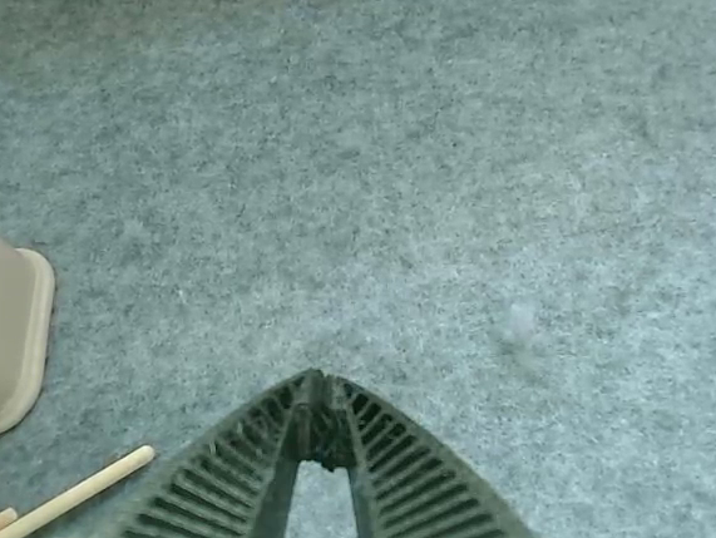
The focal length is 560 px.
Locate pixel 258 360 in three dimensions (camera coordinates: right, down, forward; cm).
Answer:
(-3.5, 3.2, 19.8)

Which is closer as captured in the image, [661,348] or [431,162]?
[661,348]

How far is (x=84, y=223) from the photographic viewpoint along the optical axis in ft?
0.756

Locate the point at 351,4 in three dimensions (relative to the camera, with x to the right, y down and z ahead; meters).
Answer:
(-0.003, -0.127, 0.275)

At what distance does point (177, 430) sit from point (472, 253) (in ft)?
0.398

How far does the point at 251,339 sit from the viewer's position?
202 millimetres

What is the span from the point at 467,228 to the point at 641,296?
2.57 inches

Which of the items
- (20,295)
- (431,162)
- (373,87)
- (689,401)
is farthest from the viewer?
(373,87)

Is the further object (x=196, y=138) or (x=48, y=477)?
(x=196, y=138)

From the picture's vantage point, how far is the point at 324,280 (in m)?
0.211

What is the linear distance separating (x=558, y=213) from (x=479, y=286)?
0.044 metres

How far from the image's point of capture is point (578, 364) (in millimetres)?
189

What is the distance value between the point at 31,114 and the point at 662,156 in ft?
0.889

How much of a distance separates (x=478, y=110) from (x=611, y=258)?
0.273ft

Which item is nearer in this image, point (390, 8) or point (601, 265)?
point (601, 265)

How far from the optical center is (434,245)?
214mm

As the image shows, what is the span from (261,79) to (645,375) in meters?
0.197

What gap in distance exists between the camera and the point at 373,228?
219 millimetres

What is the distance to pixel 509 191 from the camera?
22.2 cm

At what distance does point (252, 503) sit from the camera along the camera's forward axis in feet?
0.274

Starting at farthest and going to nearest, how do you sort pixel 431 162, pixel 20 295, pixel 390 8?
pixel 390 8
pixel 431 162
pixel 20 295

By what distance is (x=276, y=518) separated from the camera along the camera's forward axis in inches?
3.62

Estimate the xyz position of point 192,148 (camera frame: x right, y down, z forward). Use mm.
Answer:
(-71, -51, 243)
